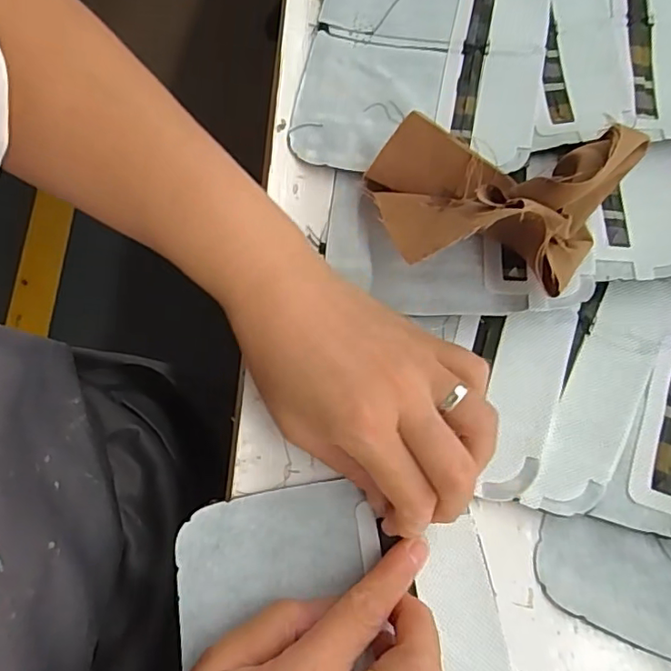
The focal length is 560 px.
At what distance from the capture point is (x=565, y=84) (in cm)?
31.3

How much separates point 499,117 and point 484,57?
0.05 metres

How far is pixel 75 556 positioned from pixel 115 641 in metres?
0.11

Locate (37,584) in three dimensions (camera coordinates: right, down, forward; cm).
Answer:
(-9.2, 7.7, 17.4)

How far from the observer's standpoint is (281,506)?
25.2cm

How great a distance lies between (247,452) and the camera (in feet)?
0.85

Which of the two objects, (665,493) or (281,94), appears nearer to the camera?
(665,493)

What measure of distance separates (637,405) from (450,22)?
239 mm

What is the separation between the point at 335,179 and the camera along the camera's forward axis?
0.999 ft

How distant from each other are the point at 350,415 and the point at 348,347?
27 millimetres

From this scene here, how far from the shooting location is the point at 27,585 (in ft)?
0.55

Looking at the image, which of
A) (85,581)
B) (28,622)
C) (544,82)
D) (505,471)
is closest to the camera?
(28,622)

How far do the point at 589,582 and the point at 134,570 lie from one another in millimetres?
232

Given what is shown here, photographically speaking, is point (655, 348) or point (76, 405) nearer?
point (76, 405)

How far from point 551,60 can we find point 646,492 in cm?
23.8

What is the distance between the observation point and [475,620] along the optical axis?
0.24 m

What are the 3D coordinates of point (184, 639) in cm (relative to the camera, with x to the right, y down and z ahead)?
(-6.2, 12.5, 23.3)

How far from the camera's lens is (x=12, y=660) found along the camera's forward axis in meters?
0.16

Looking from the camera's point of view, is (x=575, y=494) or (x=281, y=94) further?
(x=281, y=94)

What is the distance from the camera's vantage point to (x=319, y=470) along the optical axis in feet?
0.85

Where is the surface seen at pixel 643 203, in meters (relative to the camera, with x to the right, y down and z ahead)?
(0.154, -0.066, 0.282)

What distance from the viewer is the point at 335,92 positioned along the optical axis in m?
0.32

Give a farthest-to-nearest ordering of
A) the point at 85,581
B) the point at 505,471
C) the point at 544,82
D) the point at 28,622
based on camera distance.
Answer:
the point at 544,82 > the point at 505,471 > the point at 85,581 > the point at 28,622
